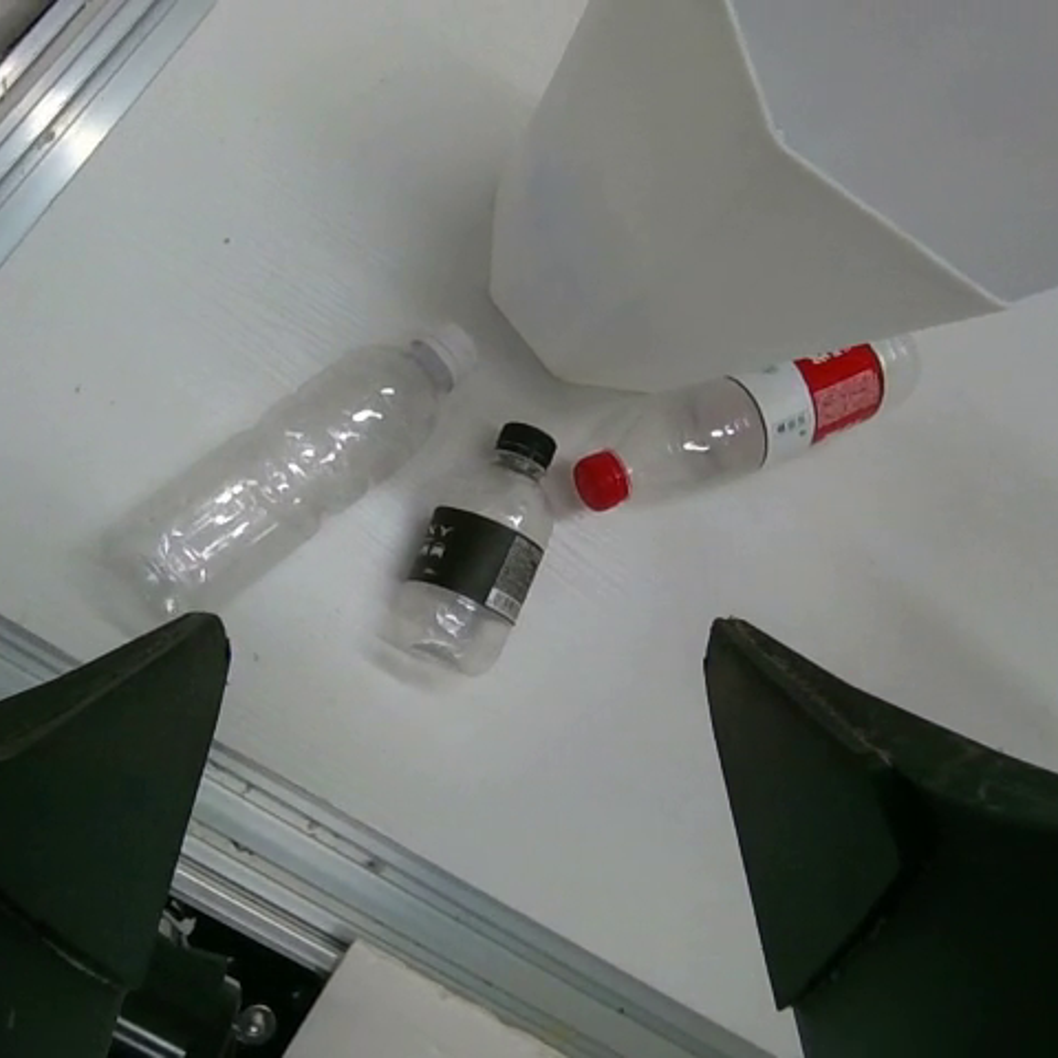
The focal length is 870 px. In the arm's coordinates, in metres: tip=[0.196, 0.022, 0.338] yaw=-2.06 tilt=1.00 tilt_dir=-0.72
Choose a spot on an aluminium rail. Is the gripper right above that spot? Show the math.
Aluminium rail: pixel (3, 629)
Going straight down, the gripper lands at: (280, 610)
Error right in the image ≈ -0.134 m
Error up in the image ≈ -0.010 m
Image right, in the arm's axes = (cos(yaw), sin(yaw)) = (cos(-2.06), sin(-2.06)) = (-0.470, -0.883)
Image up, in the arm's axes = (-sin(yaw), cos(yaw)) = (0.883, -0.470)
Move = error right × image right + error up × image up = -0.134 × (-0.470, -0.883) + (-0.010) × (0.883, -0.470) = (0.054, 0.123) m
Goal = tip + move = (0.196, 0.022) + (0.054, 0.123) = (0.250, 0.145) m
Length of the move = √(0.054² + 0.123²) = 0.134 m
Lined up (within 0.02 m)? 0.134 ≥ 0.02, so no
